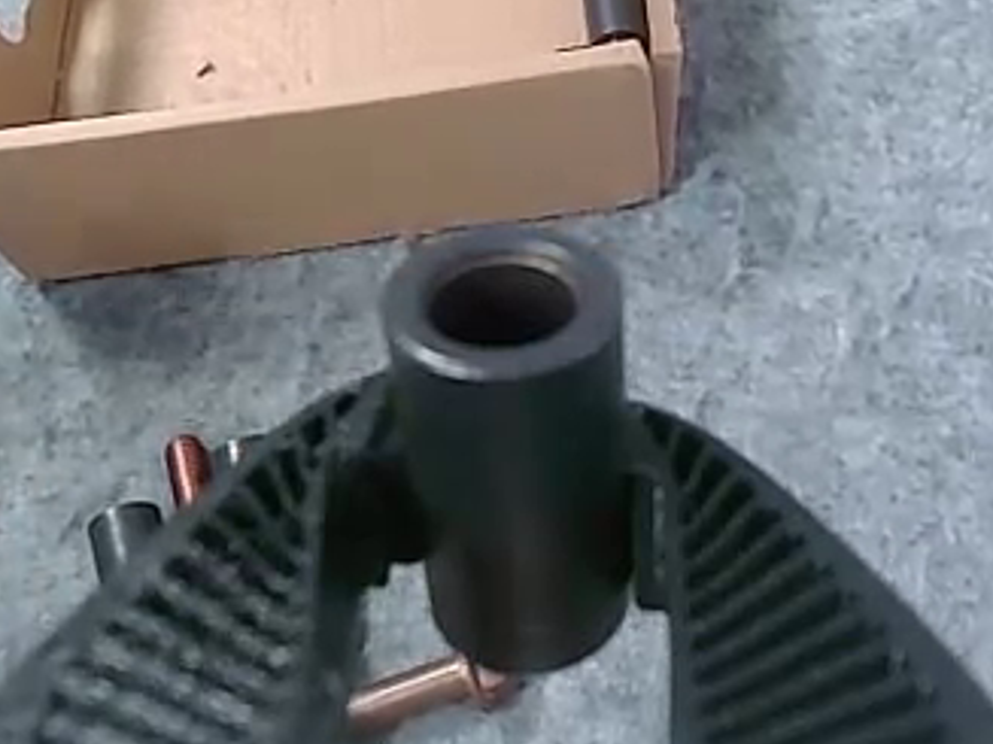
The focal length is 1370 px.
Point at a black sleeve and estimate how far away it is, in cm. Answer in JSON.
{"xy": [511, 447], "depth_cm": 11.4}
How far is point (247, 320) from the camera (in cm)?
38.2
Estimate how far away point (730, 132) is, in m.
0.397
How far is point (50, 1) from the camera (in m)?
0.436
